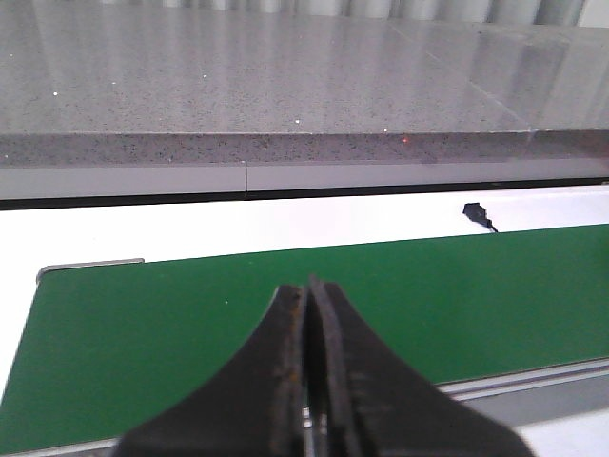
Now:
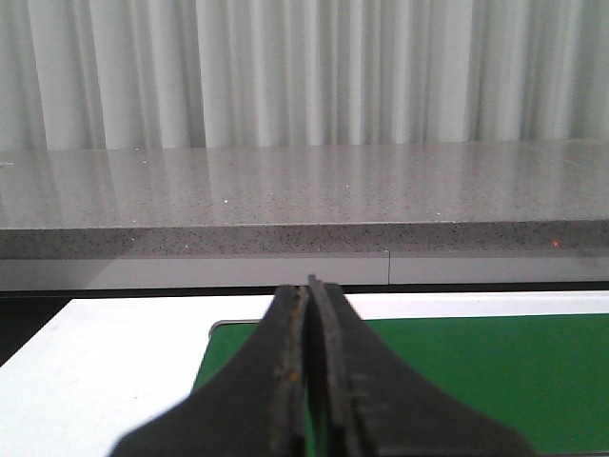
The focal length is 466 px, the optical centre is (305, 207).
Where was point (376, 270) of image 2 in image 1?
[233, 179]
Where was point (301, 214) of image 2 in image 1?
[148, 118]
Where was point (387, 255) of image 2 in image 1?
[244, 165]
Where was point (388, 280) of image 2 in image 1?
[246, 187]
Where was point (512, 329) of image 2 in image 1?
[349, 260]
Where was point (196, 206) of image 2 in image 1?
[16, 100]
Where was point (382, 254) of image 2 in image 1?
[238, 164]
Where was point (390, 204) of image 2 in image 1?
[249, 106]
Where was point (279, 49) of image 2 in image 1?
out of view
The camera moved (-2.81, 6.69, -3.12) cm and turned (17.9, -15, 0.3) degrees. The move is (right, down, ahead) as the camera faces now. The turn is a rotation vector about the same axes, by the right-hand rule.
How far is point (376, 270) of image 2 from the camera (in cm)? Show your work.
In image 1: (233, 179)
Lens distortion: small
Corrected for the turn = (233, 179) rotated by (-17.9, 15, -0.3) degrees = (357, 328)
Disparity in y = 328 - 270 = 58 px
Pixels from centre = 328 - 207 = 121 px
Depth = (focal length * move down - pixels from centre * move ahead) / disparity = (466 * 6.69 - 121 * (-3.12)) / 58 = (3117.54 - (-377.52)) / 58 = 3495.06 / 58 = 60.3 cm
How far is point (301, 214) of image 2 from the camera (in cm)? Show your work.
In image 1: (148, 118)
Lens distortion: small
Corrected for the turn = (148, 118) rotated by (-17.9, 15, -0.3) degrees = (277, 267)
Disparity in y = 267 - 214 = 53 px
Pixels from centre = 267 - 207 = 60 px
Depth = (focal length * move down - pixels from centre * move ahead) / disparity = (466 * 6.69 - 60 * (-3.12)) / 53 = (3117.54 - (-187.2)) / 53 = 3304.74 / 53 = 62.4 cm
